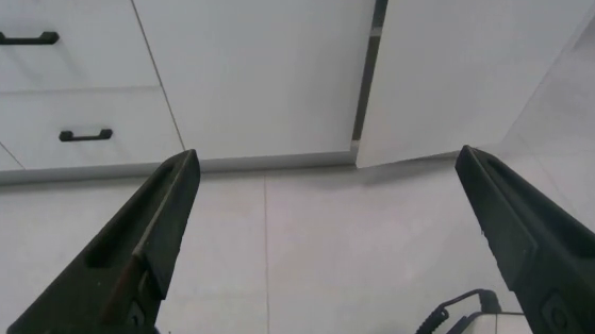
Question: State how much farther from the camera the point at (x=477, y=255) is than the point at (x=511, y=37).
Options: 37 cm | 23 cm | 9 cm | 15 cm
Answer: 15 cm

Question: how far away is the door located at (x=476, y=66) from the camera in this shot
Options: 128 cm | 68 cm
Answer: 68 cm

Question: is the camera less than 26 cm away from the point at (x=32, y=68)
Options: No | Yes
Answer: No

